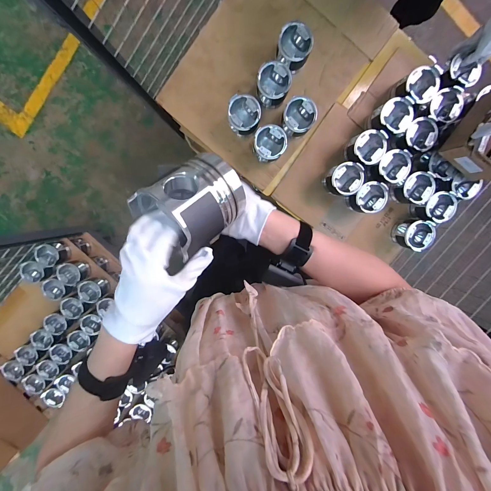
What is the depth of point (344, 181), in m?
0.748
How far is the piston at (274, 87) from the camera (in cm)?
74.5
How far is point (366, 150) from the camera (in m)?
0.730
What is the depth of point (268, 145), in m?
0.728
